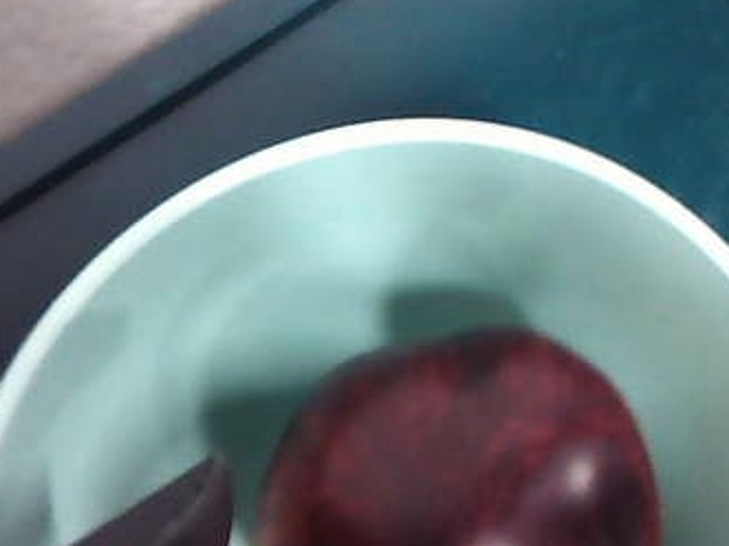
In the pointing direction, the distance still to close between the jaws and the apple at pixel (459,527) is 0.007 metres.
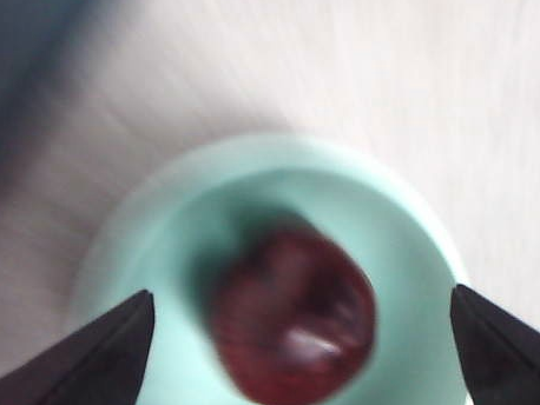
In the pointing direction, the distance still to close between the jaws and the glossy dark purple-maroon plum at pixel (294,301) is 0.039 metres.
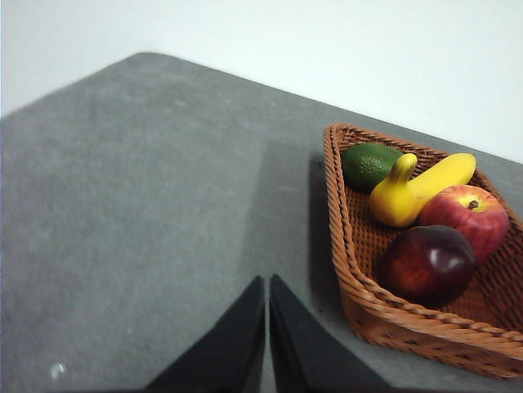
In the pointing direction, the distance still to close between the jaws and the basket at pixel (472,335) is 0.069 metres.
